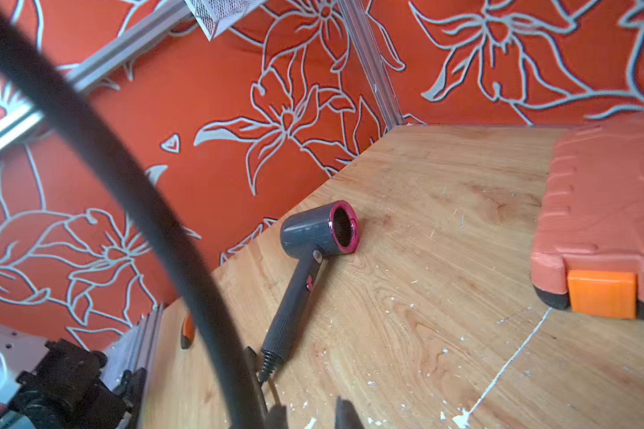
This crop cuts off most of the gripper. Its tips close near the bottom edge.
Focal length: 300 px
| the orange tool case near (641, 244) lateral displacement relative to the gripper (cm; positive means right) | 21.5 |
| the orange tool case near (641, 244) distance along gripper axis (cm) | 11.6 |
